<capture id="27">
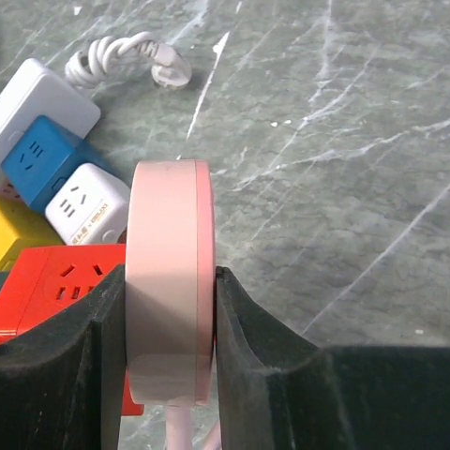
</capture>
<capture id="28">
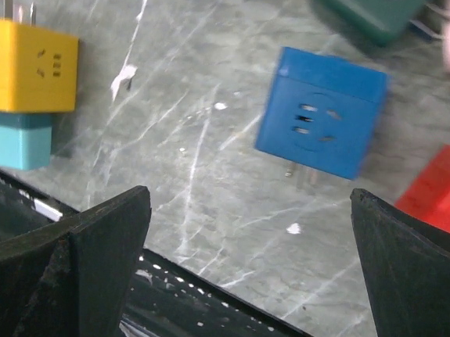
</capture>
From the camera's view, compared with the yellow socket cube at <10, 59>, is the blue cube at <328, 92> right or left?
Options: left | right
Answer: right
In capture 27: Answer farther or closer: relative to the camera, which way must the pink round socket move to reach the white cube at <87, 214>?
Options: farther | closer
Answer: farther
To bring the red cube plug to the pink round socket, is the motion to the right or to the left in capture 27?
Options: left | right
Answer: right
